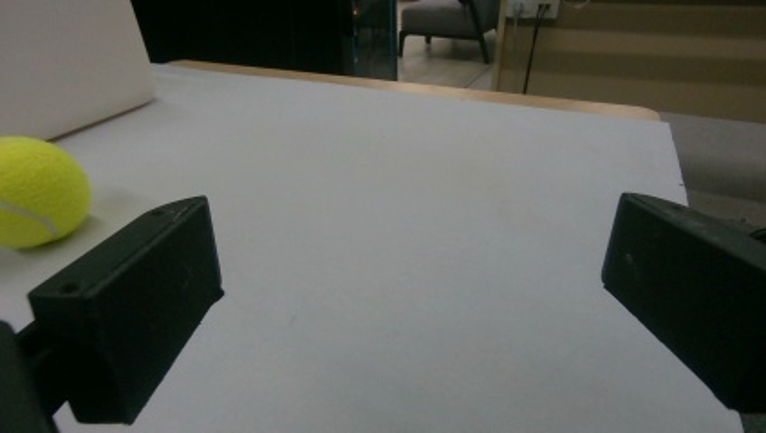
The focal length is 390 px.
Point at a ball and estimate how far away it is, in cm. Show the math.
Location: (38, 192)
Edge pixels: (46, 141), (46, 242)
Apparent size = 242 − 141 = 101 px
Physical size ≈ 6.1 cm
Depth = focal length × physical size / apparent size = 390 × 6.1 / 101 = 23.6 cm
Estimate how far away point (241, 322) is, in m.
0.191
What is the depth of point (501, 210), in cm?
25.4
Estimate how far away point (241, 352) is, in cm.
17.7
